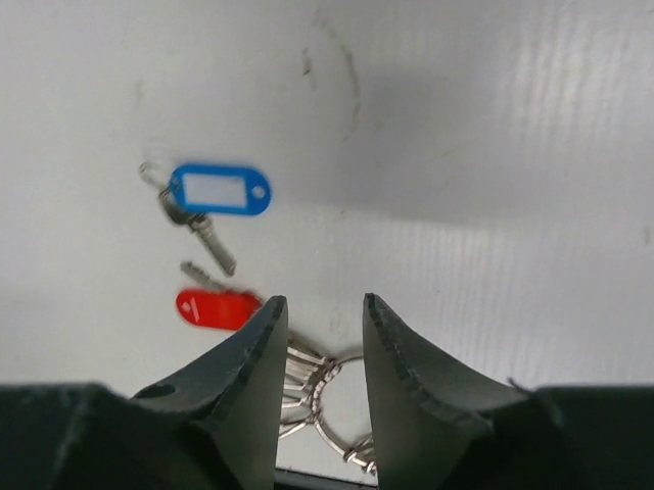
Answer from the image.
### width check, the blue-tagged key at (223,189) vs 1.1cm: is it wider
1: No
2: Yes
2

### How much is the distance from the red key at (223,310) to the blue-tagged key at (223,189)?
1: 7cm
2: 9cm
1

